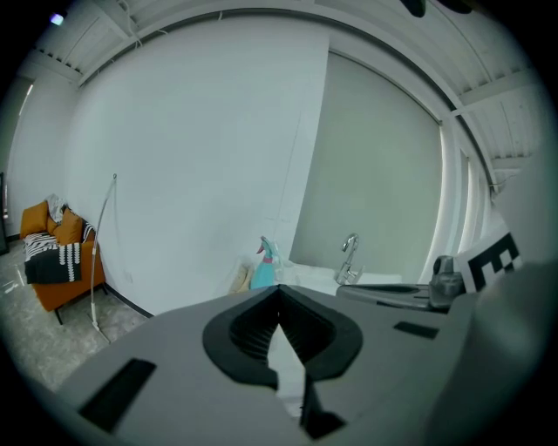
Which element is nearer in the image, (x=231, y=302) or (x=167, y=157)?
(x=231, y=302)

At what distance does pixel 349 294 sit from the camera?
126mm

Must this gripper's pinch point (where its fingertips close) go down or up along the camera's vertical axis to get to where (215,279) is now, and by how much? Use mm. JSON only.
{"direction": "down", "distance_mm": 237}

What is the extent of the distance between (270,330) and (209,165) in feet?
2.120

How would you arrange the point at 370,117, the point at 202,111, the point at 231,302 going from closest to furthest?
the point at 231,302 < the point at 202,111 < the point at 370,117

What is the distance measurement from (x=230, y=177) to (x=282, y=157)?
0.813ft

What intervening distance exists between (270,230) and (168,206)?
1.756 ft

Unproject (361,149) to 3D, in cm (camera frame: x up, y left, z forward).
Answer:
(49.5, -55.0, 73.5)

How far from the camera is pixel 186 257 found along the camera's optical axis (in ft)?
1.927

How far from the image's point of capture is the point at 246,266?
1.734ft

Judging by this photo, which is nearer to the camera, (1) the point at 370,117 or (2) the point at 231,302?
(2) the point at 231,302

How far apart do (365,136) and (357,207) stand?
20.30 inches

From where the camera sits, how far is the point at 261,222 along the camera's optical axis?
57.9 centimetres

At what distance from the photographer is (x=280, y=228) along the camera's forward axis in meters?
0.586

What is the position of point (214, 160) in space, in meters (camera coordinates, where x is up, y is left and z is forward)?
(0.284, 0.299, 0.532)

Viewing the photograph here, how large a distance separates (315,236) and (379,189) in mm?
577

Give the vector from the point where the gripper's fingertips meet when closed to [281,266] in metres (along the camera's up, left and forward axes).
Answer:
(-0.120, 0.002, 0.399)

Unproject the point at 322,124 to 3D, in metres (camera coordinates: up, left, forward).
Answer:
(0.631, -0.271, 0.703)

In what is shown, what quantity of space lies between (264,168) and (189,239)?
497 millimetres

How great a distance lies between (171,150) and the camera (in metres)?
0.508

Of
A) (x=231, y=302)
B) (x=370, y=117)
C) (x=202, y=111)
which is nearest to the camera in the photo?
(x=231, y=302)

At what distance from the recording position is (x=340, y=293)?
0.452ft

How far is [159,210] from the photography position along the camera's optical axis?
1.798 ft

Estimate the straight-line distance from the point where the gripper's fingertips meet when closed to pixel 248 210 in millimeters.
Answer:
495

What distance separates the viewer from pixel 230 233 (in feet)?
1.905

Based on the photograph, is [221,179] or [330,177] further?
[330,177]

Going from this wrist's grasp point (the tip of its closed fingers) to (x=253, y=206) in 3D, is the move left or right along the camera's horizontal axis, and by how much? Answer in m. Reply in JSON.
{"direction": "left", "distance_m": 0.124}
